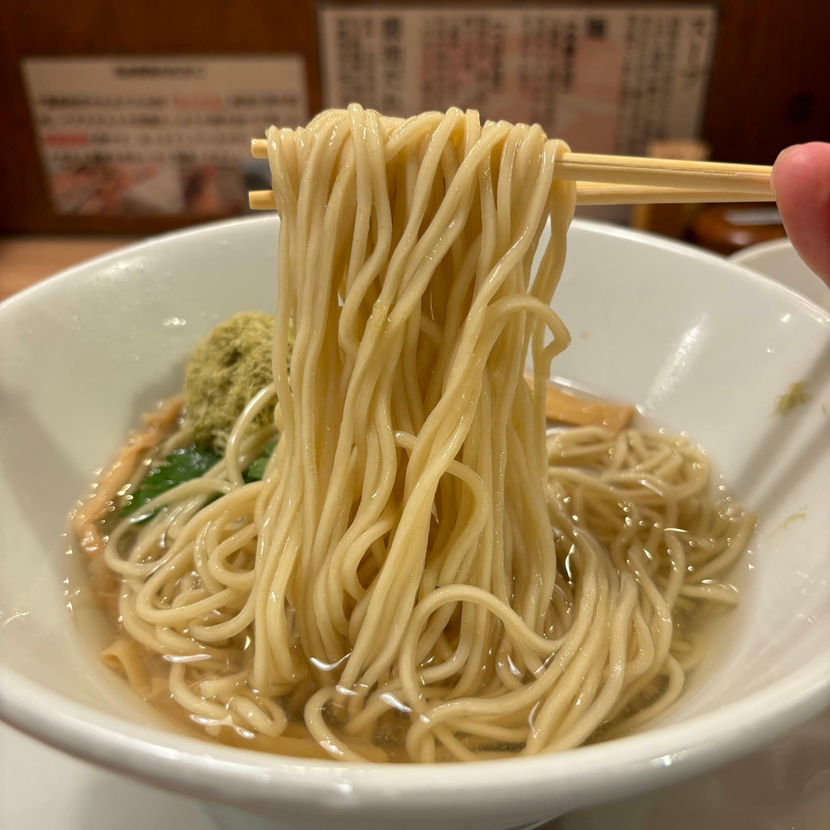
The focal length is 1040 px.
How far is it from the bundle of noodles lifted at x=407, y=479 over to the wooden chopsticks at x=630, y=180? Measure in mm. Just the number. 92
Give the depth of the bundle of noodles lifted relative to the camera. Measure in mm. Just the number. 264
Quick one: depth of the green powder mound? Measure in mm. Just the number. 329
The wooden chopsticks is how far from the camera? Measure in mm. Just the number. 255
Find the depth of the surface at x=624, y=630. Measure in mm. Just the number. 275
